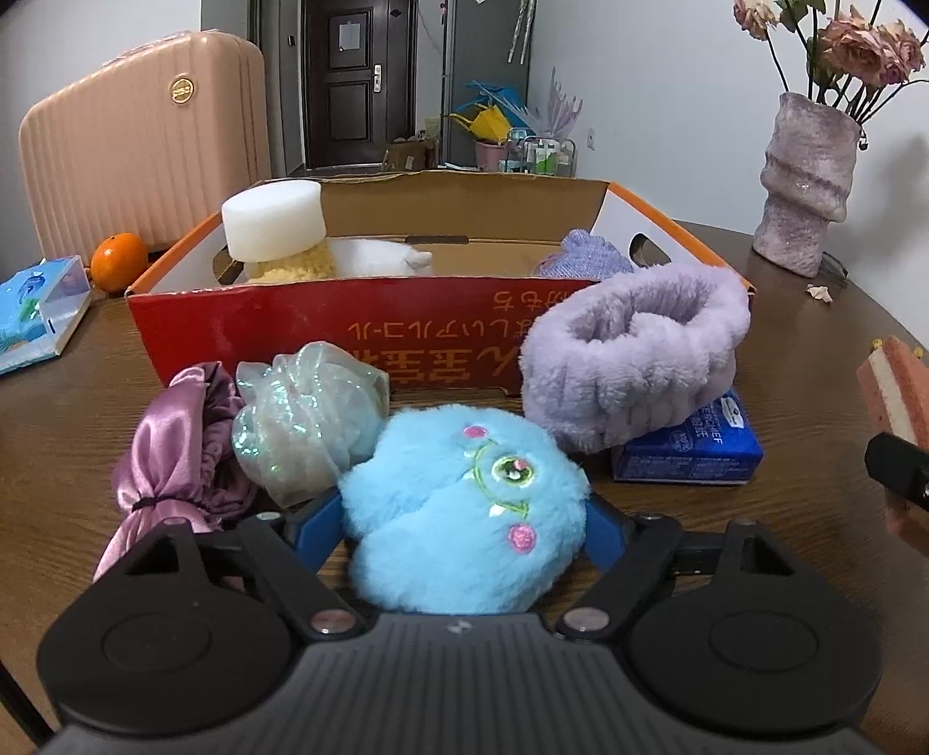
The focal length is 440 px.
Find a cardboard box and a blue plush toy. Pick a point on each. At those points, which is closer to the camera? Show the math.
Cardboard box: pixel (714, 449), depth: about 16.5 cm
Blue plush toy: pixel (465, 507), depth: about 12.3 cm
Depths: 12.3 < 16.5
Closer to the camera: blue plush toy
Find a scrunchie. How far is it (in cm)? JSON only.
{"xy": [633, 352], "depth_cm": 13.2}
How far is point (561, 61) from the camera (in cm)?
169.0
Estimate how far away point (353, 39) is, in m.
3.133
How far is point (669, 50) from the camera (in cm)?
86.5
